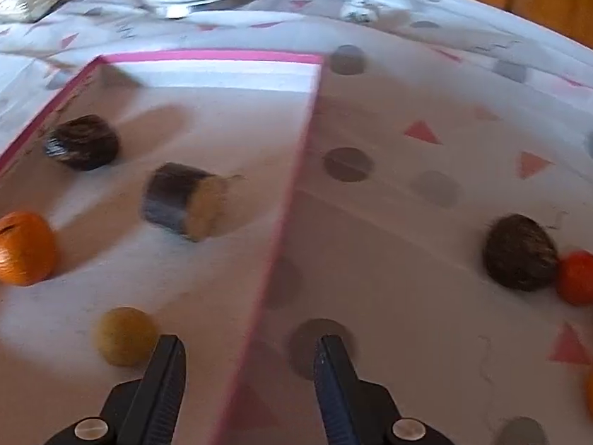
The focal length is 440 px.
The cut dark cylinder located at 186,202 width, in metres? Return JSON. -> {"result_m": 0.040}
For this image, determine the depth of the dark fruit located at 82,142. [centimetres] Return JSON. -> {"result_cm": 24.7}
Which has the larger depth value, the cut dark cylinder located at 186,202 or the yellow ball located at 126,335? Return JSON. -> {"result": "cut dark cylinder"}
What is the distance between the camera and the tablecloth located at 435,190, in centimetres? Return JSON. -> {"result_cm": 23.9}
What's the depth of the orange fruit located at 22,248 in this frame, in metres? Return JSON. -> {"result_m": 0.192}
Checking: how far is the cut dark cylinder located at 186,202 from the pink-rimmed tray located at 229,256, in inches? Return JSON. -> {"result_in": 1.4}
